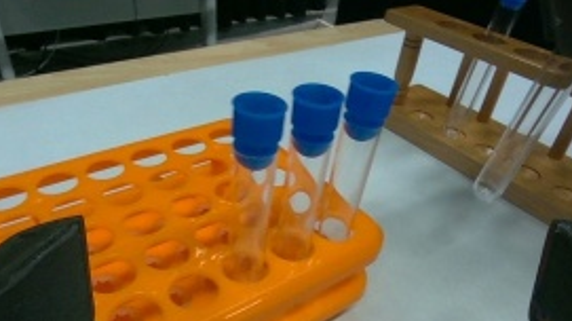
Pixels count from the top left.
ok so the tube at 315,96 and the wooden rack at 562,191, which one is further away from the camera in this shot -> The wooden rack.
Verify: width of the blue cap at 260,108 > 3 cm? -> No.
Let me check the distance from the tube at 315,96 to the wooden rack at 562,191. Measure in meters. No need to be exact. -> About 0.23 m.
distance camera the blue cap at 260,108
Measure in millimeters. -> About 134 mm.
